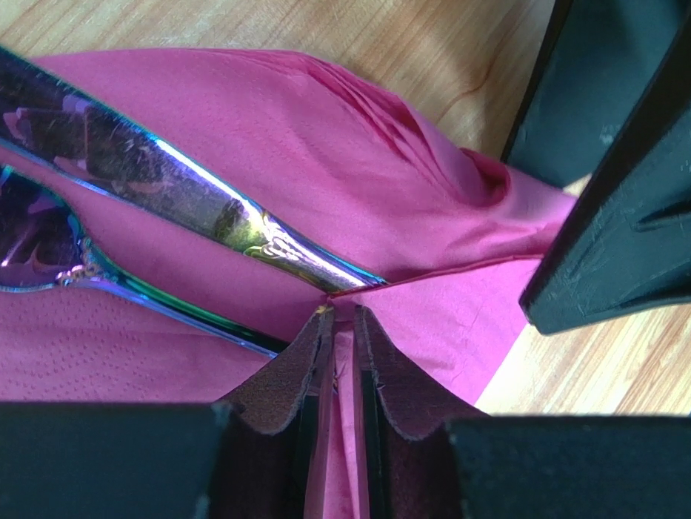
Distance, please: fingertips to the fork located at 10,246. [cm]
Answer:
8.9
